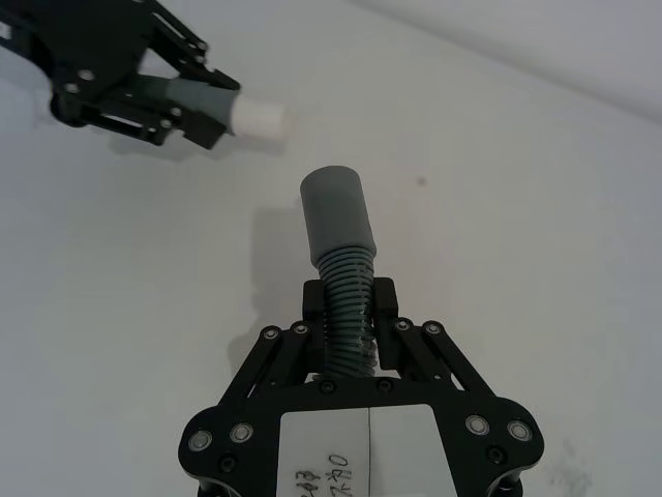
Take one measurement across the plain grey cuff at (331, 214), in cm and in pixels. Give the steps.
Physical size ≈ 2.8 cm
Edges: (304, 218), (366, 209)
Size in pixels = √((366 - 304)² + (218 - 209)²) = 63 px
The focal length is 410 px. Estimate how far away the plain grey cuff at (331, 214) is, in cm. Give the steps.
Distance from the camera = focal length · physical size / size in pixels = 410 · 2.8 / 63 = 18.2 cm
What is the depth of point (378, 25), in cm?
32.3
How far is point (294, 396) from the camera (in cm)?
11.2
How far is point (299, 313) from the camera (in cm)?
21.3
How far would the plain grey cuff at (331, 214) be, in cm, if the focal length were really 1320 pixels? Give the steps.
Distance from the camera = focal length · physical size / size in pixels = 1320 · 2.8 / 63 = 58.7 cm
